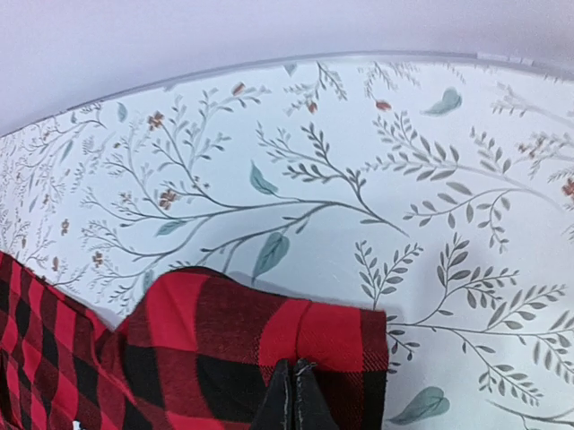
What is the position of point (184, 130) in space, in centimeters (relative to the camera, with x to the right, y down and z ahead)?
(-7.8, -6.2, 21.5)

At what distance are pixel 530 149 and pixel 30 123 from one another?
2.056ft

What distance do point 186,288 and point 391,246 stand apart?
104mm

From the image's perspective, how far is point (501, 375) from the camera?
0.113 meters

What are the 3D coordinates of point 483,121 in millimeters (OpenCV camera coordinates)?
(111, -52, 144)

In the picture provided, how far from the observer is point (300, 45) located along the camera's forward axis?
19.6 cm

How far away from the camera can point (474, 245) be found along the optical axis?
0.134 meters

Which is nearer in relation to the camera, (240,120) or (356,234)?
(356,234)

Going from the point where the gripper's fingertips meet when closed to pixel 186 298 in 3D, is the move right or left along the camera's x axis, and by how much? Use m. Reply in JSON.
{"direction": "left", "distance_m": 0.050}

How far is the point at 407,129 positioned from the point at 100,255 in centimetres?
24.7

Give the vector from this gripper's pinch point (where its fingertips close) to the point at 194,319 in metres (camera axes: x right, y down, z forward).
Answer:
(-0.046, -0.002, 0.040)

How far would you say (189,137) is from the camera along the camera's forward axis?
212mm

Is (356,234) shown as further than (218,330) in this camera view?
Yes

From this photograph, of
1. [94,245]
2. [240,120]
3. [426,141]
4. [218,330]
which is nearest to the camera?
[218,330]

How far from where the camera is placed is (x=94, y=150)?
25.7 cm

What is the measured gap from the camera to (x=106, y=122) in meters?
0.261

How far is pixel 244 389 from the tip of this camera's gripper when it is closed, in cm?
4.7

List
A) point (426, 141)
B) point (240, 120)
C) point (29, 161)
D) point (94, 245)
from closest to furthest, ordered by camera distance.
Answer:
point (426, 141)
point (240, 120)
point (94, 245)
point (29, 161)

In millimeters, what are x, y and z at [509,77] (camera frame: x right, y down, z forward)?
(138, -84, 143)

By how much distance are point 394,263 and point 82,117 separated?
0.349m

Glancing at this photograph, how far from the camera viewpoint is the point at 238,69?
8.42 inches

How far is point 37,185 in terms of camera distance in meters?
0.296

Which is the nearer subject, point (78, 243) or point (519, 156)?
point (519, 156)

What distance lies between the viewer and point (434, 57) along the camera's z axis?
165mm

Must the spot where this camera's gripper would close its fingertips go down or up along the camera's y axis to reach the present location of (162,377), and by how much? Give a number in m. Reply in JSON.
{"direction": "down", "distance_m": 0.038}

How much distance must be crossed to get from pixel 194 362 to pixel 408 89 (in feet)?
0.629

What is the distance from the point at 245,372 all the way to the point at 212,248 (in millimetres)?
83
